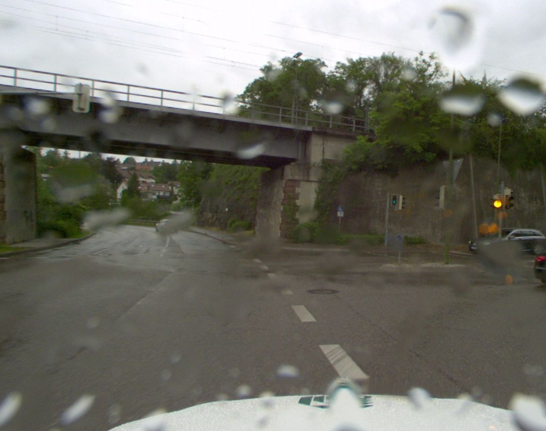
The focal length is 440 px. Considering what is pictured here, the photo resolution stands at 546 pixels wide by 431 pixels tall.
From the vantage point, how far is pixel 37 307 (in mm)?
9119

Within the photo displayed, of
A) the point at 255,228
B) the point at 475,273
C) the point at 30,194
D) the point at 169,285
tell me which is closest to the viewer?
the point at 169,285

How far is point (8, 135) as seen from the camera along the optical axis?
30.4 m

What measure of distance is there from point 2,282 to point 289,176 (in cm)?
2056

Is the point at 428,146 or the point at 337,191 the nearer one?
the point at 428,146

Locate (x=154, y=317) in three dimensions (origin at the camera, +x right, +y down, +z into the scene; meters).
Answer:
(-2.00, 1.75, 8.02)

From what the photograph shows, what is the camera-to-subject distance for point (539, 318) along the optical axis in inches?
286

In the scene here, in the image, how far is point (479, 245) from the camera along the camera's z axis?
22.9m

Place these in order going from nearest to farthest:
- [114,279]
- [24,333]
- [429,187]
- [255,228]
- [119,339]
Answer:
1. [119,339]
2. [24,333]
3. [114,279]
4. [429,187]
5. [255,228]

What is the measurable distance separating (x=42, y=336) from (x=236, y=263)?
11.8m

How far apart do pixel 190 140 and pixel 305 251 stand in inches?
442

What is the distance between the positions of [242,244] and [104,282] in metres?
18.5

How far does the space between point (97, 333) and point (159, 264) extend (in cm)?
1163

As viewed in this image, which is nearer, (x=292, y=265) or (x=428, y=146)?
(x=292, y=265)

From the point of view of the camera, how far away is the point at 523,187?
28.1m

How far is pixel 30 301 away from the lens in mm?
9948

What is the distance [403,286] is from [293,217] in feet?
66.0

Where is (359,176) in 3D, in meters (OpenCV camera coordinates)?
(6.15, -2.65, 30.31)

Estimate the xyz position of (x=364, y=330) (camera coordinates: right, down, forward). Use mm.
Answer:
(1414, 1739, 6629)

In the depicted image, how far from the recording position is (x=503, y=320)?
278 inches

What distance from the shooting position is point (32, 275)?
14742mm

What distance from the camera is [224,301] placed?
30.5 feet

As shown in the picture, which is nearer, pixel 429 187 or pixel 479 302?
pixel 479 302
